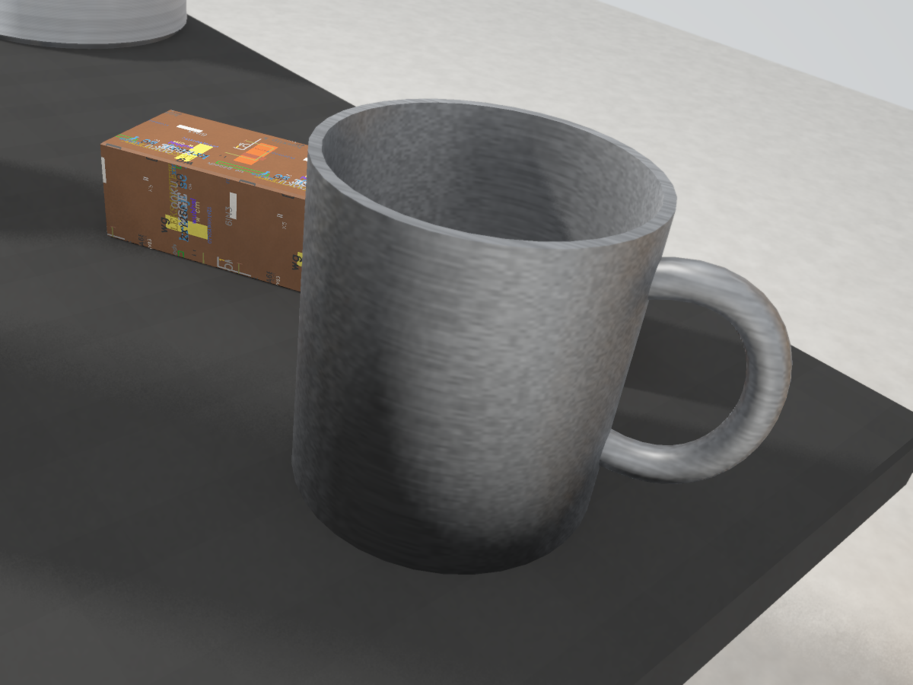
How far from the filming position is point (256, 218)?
0.309 meters

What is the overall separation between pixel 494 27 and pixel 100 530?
447.5 cm

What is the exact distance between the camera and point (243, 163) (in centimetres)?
31.6

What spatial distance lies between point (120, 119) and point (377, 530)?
29.9 centimetres

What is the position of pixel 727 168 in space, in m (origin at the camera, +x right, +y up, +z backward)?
(0.950, 0.609, -3.149)

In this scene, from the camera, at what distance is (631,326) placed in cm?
20.1

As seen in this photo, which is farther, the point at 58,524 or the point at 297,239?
the point at 297,239

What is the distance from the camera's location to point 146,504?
224 millimetres

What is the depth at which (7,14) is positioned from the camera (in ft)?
1.610

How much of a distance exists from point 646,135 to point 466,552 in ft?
10.819

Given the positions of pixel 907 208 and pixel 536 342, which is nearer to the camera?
pixel 536 342

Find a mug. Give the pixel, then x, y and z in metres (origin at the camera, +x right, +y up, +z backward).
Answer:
[491, 334], at (0.007, 0.002, -0.181)

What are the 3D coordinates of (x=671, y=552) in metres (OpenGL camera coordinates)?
(0.056, -0.055, -0.236)

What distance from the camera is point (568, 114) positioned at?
3.408 metres

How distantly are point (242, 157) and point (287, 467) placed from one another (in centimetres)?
13.0

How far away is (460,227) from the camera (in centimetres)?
25.8

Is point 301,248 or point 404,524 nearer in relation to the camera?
point 404,524

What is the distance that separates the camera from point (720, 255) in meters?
2.536
